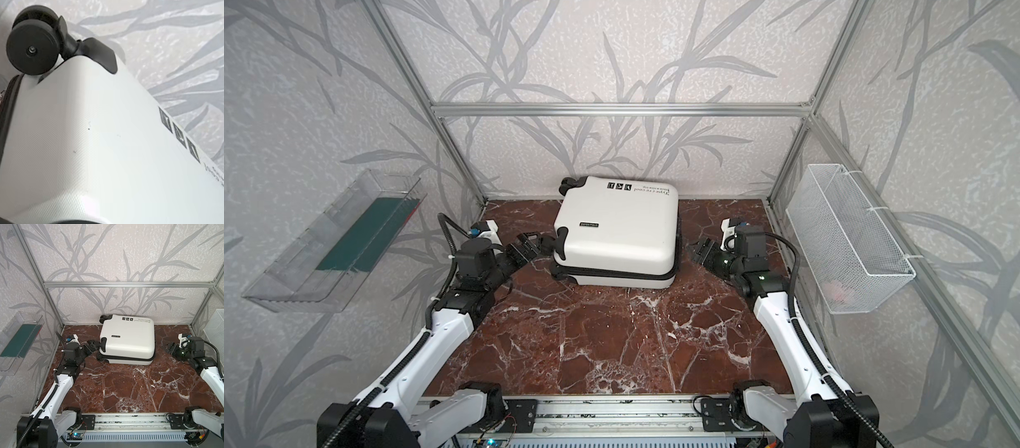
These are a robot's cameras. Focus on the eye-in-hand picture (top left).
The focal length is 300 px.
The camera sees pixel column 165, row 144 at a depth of 34cm.
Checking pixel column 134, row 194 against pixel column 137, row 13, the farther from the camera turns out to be pixel column 137, row 13.
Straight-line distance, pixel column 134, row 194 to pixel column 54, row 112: 8cm.
